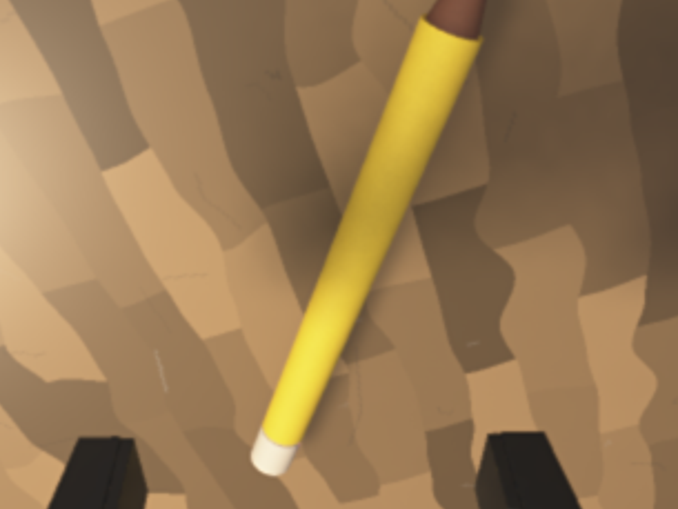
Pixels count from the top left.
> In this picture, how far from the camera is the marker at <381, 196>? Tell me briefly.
138 mm or so.
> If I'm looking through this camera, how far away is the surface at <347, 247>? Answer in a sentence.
It's roughly 146 mm from the lens.
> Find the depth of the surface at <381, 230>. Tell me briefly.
Estimated at 142 mm.
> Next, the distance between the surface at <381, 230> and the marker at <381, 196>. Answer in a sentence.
I'd say 8 mm.
